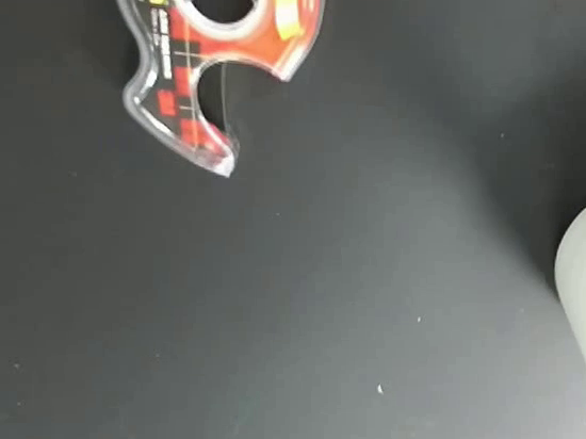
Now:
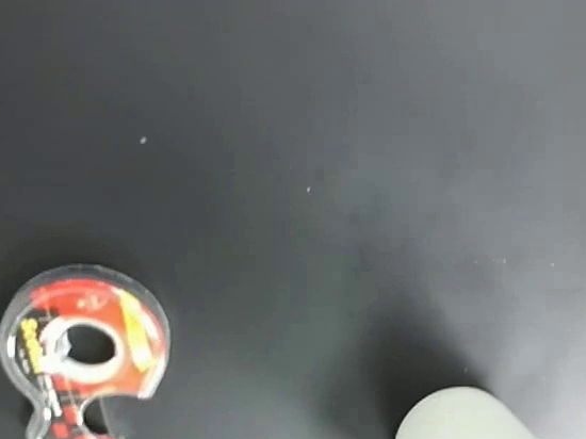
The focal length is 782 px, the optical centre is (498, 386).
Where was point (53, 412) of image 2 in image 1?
[162, 72]
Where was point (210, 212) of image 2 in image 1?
out of view
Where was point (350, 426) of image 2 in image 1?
[513, 212]
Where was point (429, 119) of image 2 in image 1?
out of view
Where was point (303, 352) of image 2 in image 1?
[480, 84]
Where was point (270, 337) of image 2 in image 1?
[445, 50]
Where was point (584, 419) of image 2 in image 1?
out of view
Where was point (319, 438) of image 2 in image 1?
[471, 213]
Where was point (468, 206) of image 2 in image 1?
out of view
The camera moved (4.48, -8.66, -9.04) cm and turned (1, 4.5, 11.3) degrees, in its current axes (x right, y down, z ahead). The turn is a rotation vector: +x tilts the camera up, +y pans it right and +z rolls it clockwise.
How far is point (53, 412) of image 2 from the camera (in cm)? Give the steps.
Same point in image 1: (162, 72)
Lens distortion: small
With the camera's turn undone = (162, 72) rotated by (-1, -4.5, -11.3) degrees = (33, 156)
Disparity in y = 156 - 412 = -256 px
Pixels from centre = 156 - 386 = -230 px
Depth = (focal length * move down - pixels from centre * move ahead) / disparity = (782 * (-8.66) - (-230) * (-9.04)) / (-256) = (-6772.12 - 2079.2) / (-256) = -8851.32 / (-256) = 34.6 cm
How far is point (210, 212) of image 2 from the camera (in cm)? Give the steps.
Same point in image 1: out of view, so can't triangulate
Depth by eye: about 34.6 cm
